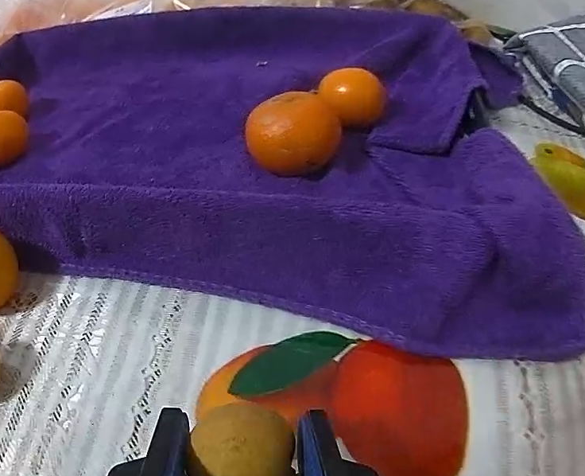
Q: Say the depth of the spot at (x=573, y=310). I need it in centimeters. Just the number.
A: 14.9
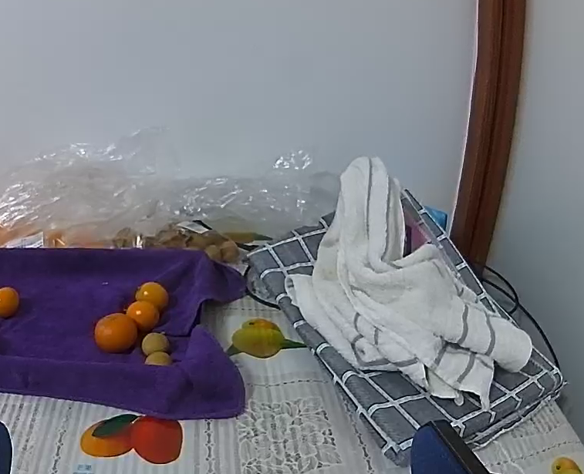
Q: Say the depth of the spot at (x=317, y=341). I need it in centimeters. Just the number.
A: 43.3
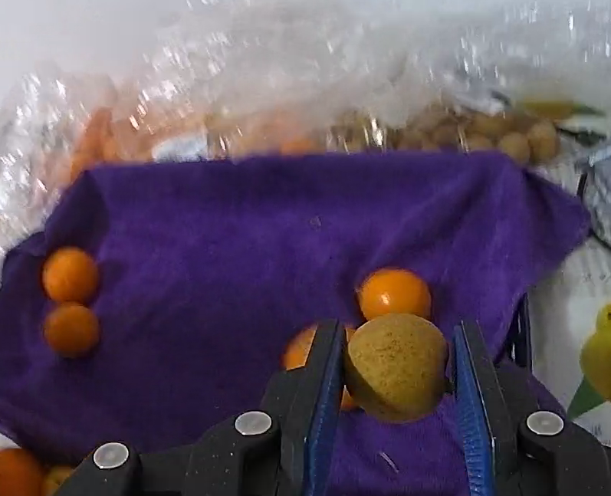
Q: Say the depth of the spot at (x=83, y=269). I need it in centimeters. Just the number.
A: 28.9
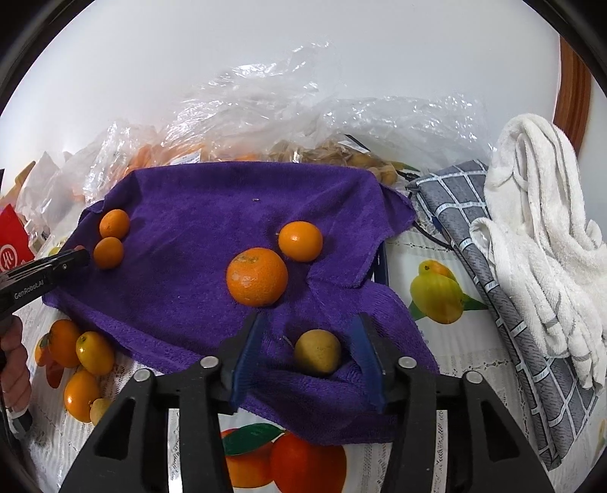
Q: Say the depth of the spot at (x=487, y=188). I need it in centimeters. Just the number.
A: 19.4
